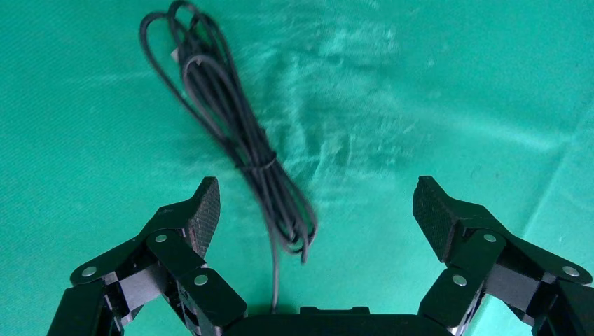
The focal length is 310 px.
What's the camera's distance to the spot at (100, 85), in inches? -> 6
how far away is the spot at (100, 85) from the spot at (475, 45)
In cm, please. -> 20
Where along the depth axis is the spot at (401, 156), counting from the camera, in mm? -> 188
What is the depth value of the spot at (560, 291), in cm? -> 8
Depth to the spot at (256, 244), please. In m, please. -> 0.19
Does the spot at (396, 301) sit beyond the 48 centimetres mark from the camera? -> no
